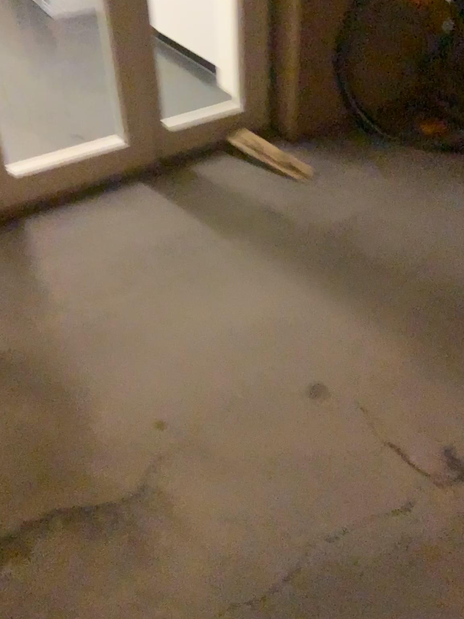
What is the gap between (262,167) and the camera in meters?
2.55

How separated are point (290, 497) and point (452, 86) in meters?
2.27

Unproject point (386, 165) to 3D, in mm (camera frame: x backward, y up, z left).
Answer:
(-2570, 583, -623)

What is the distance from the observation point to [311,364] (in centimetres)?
177

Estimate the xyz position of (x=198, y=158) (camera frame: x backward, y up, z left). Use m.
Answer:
(-2.64, 0.62, 0.14)

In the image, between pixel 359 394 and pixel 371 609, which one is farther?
pixel 359 394

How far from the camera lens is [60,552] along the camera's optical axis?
1417 millimetres

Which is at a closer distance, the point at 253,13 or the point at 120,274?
the point at 120,274

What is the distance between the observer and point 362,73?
2609mm

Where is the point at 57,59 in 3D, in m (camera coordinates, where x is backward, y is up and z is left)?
(-3.33, 1.31, 0.92)

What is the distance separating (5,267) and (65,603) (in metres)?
1.19

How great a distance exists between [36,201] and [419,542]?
1.72 metres

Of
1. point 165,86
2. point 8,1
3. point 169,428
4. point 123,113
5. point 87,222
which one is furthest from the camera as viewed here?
point 8,1

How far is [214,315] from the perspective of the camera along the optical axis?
1.92 metres

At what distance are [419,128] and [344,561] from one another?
6.09 feet

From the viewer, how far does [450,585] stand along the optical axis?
53.1 inches

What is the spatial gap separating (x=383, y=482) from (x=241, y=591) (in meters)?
0.41

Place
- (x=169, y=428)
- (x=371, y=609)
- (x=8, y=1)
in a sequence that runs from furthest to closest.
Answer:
(x=8, y=1) > (x=169, y=428) > (x=371, y=609)

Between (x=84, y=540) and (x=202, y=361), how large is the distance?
0.56 metres

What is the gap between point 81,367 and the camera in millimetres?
1808

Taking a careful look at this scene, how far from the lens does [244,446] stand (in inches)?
62.9

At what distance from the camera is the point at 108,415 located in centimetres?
170
